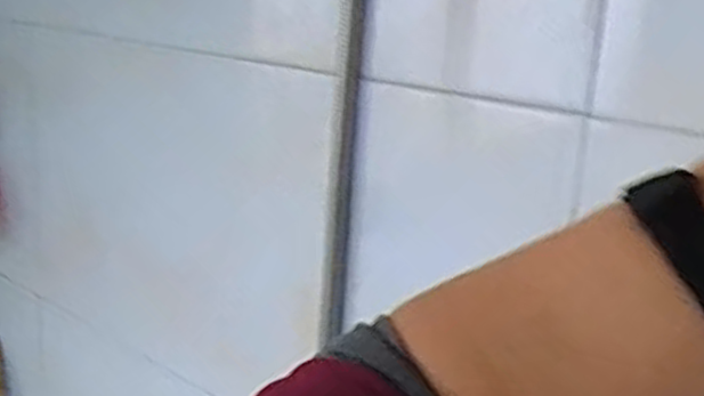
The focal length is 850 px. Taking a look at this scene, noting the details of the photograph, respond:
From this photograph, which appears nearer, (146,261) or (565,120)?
(565,120)

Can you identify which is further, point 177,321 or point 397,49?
point 177,321

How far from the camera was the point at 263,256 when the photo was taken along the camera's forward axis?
3.485 ft

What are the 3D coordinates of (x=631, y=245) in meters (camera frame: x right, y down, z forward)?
(0.099, 0.017, 0.314)

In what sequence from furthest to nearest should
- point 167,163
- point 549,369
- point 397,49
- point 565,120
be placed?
point 167,163 > point 397,49 > point 565,120 > point 549,369

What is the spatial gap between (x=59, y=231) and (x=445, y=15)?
0.630 m

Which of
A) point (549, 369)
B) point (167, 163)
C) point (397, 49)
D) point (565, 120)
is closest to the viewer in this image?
point (549, 369)

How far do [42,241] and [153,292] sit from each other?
14.8 cm

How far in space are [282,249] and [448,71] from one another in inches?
21.32

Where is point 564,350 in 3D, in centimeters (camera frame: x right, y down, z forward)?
(7.5, 5.4, 30.9)

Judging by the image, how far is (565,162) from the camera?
0.501m

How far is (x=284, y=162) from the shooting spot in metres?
1.017

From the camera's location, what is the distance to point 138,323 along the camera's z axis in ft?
3.435

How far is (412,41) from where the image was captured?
22.44 inches

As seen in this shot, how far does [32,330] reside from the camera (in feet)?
3.353

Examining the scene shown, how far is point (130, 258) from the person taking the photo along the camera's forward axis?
1023mm

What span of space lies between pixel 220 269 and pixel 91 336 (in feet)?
0.590

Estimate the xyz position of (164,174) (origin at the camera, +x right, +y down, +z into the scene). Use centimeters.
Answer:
(-22.0, -2.8, 98.7)

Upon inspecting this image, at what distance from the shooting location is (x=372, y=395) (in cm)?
30.6

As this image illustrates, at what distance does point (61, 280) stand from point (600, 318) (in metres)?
0.845

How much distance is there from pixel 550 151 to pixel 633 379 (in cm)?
22.0

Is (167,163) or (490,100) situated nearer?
(490,100)

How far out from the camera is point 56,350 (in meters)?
1.033
